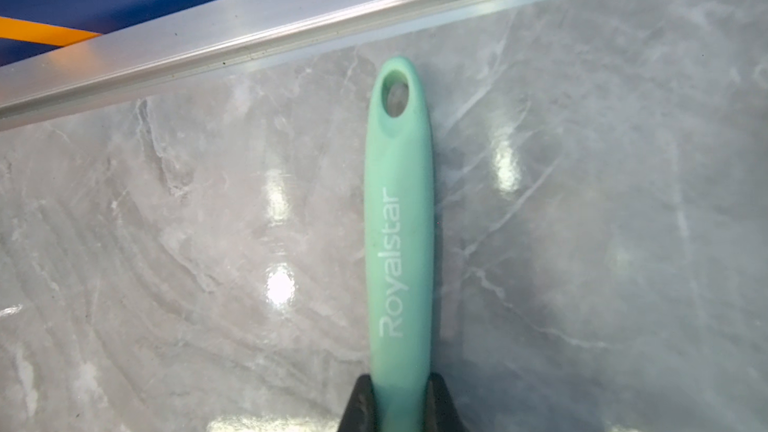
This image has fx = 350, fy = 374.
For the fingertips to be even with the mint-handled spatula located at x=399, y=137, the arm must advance 2.9 cm.
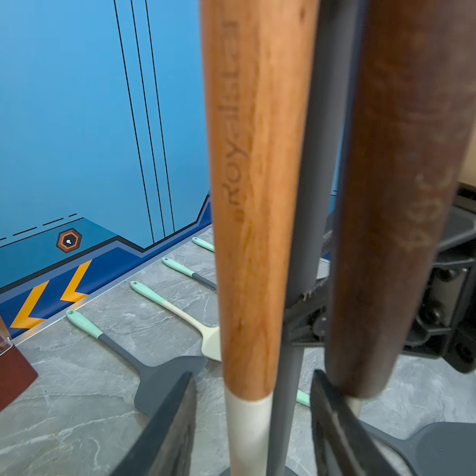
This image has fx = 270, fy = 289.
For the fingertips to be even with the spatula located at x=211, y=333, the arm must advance 28.0 cm.
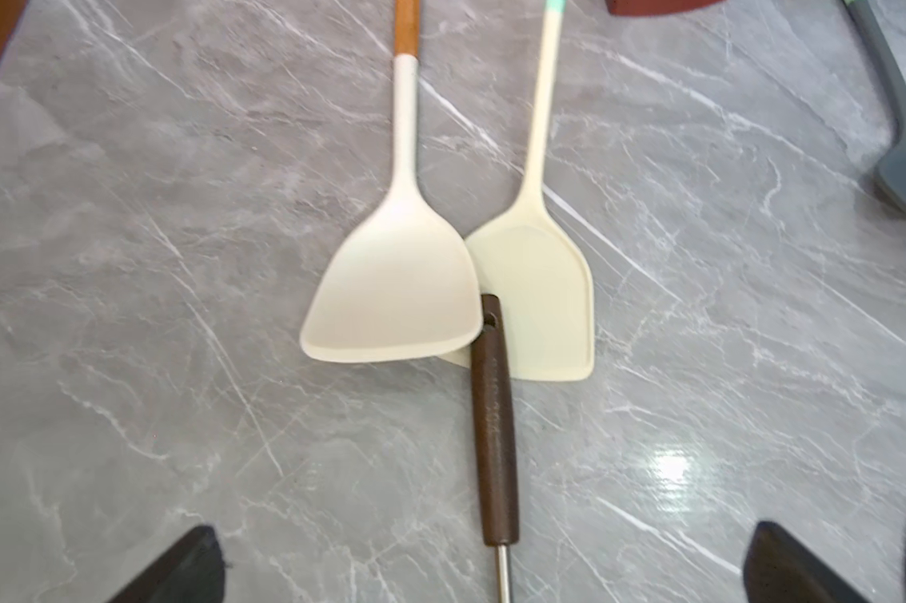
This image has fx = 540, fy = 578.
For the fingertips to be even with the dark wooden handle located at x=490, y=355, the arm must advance 16.4 cm.
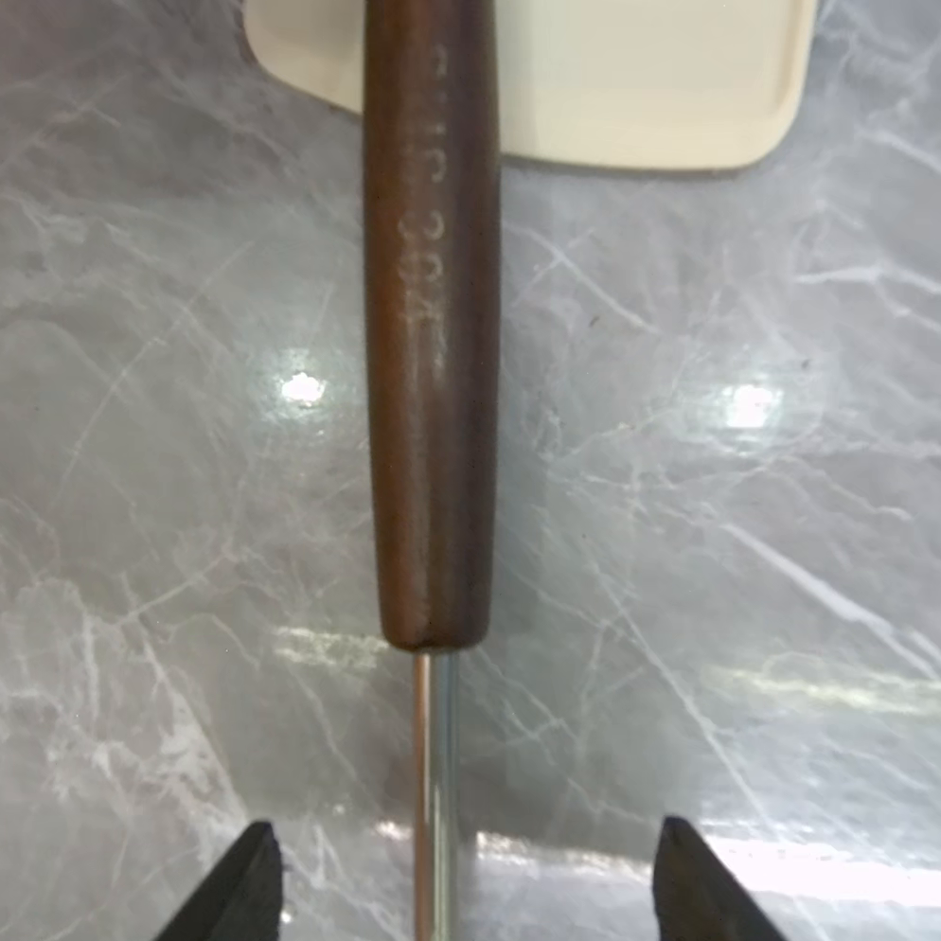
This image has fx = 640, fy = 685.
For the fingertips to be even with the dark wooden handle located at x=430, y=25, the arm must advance 5.1 cm.
